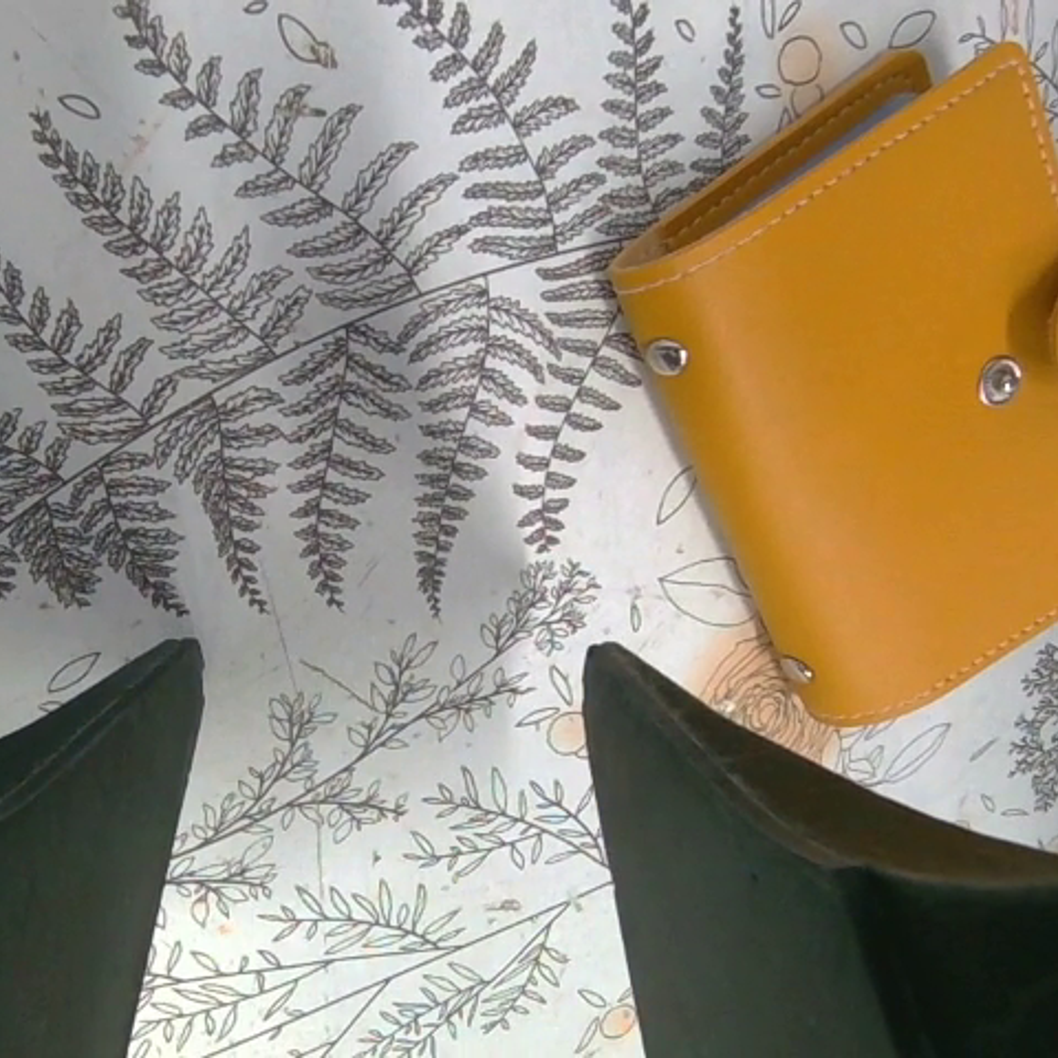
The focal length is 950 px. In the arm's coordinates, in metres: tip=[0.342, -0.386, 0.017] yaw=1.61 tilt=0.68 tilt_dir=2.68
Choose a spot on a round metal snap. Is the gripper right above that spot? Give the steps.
Round metal snap: pixel (1001, 380)
Spot straight below the gripper: (364, 629)
Error right in the picture ≈ 0.110 m
Error up in the picture ≈ 0.041 m
Picture right, in the arm's axes = (cos(yaw), sin(yaw)) = (cos(1.61), sin(1.61)) = (-0.039, 0.999)
Picture up, in the arm's axes = (-sin(yaw), cos(yaw)) = (-0.999, -0.039)
Move = error right * picture right + error up * picture up = 0.110 * (-0.039, 0.999) + 0.041 * (-0.999, -0.039) = (-0.045, 0.108) m
Target = tip + move = (0.342, -0.386) + (-0.045, 0.108) = (0.297, -0.278) m
Length of the move = sqrt((-0.045)^2 + 0.108^2) = 0.117 m
Lined up (within 0.02 m)? 0.117 >= 0.02, so no
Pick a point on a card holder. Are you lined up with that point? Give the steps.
Card holder: pixel (891, 329)
Spot straight below the gripper: (364, 629)
Error right in the picture ≈ 0.085 m
Error up in the picture ≈ 0.050 m
Picture right, in the arm's axes = (cos(yaw), sin(yaw)) = (cos(1.61), sin(1.61)) = (-0.039, 0.999)
Picture up, in the arm's axes = (-sin(yaw), cos(yaw)) = (-0.999, -0.039)
Move = error right * picture right + error up * picture up = 0.085 * (-0.039, 0.999) + 0.050 * (-0.999, -0.039) = (-0.053, 0.083) m
Target = tip + move = (0.342, -0.386) + (-0.053, 0.083) = (0.289, -0.303) m
Length of the move = sqrt((-0.053)^2 + 0.083^2) = 0.098 m
Lined up (within 0.02 m)? 0.098 >= 0.02, so no
